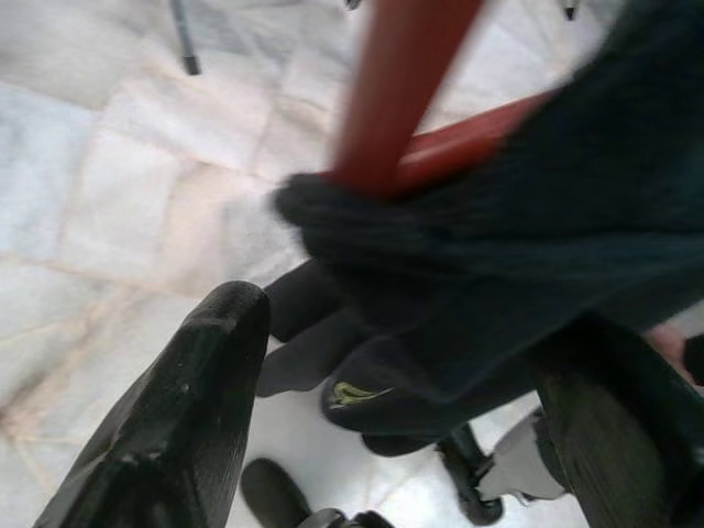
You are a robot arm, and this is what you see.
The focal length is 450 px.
**Distance of pixel 591,227 from the lens (meters)? A rough figure will do. Number only.**
0.06

**the depth at pixel 29,179 (meters)? A rough figure will do. Number only.**
0.70

**what is distance of pixel 124,136 to the camera
Measure in meters. A rough figure will do. Number only.**
0.77

